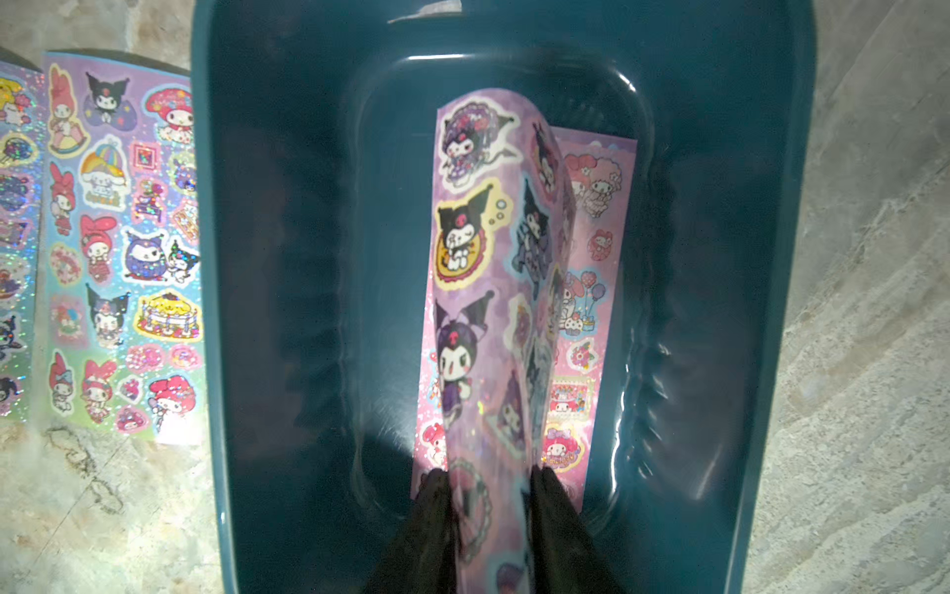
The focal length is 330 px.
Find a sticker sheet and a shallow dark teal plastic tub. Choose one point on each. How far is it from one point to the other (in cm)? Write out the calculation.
Sticker sheet: at (120, 256), depth ≈ 16.3 cm
Shallow dark teal plastic tub: at (321, 83), depth ≈ 13.4 cm
Offset in the image plane ≈ 12.9 cm
Depth offset = 16.3 − 13.4 = 2.9 cm
Total distance = √(offset in the image plane² + depth offset²) = √(12.9² + 2.9²) = 13.2 cm
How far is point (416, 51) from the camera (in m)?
0.143
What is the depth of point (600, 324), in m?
0.160
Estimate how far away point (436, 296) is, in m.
0.089
